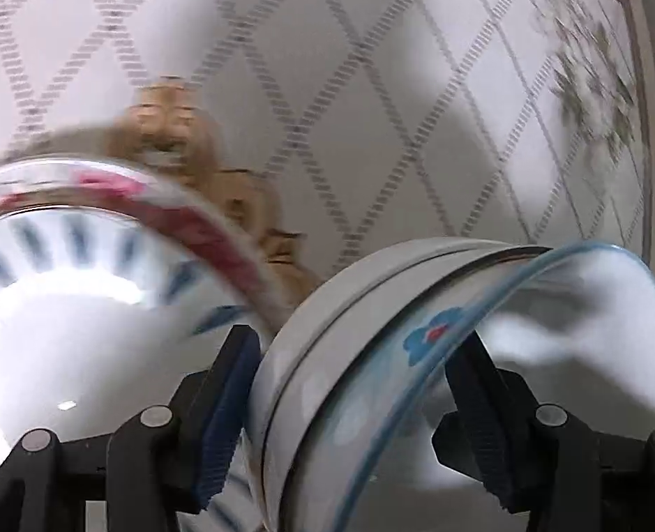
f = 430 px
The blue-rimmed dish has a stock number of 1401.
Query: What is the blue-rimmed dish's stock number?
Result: 1401
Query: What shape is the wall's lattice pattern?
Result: Diamonds
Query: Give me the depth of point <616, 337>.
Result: Depth: 98 millimetres.
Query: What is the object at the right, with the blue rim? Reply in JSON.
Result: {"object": "bowl"}
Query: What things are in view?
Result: Bowls, a plate or dish, black gripper fingers, a gold-coloured ornament, a patterned wall
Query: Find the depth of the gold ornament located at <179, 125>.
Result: Somewhere near 182 millimetres.
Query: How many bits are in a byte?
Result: Eight
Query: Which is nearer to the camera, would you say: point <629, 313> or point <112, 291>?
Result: The nearer one is point <629, 313>.
